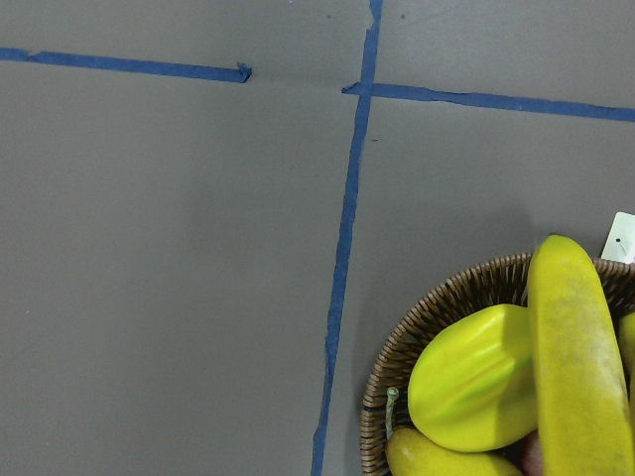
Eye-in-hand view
pixel column 397, row 210 depth (from camera): 33.4 centimetres
depth of pixel column 595, row 201: 32.5 centimetres
distance from camera to pixel column 17, row 269: 35.3 centimetres
pixel column 383, row 274/pixel column 577, row 377 closer to camera: pixel column 577, row 377
pixel column 61, row 129 distance from viewpoint: 35.6 centimetres
pixel column 136, row 49 z distance from camera: 35.6 centimetres
